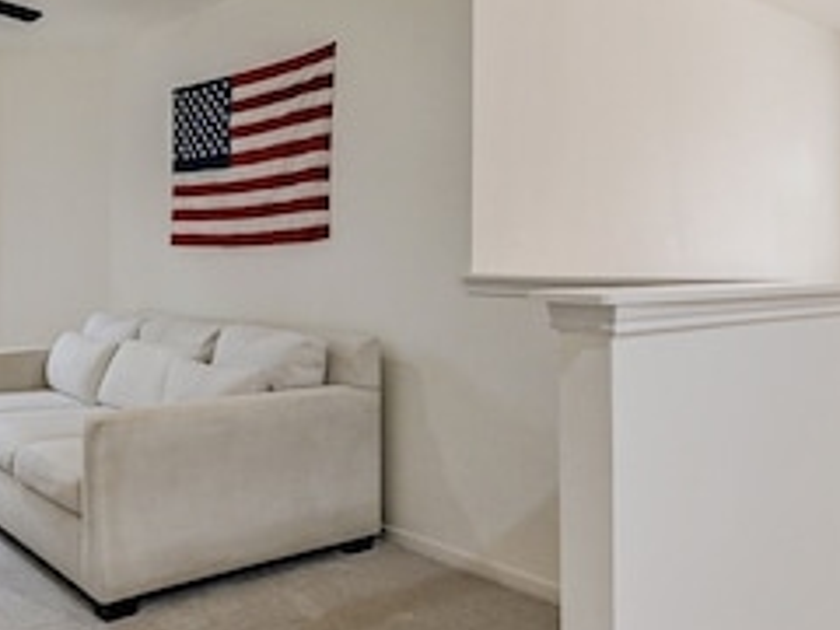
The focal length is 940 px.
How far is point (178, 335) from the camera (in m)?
4.590
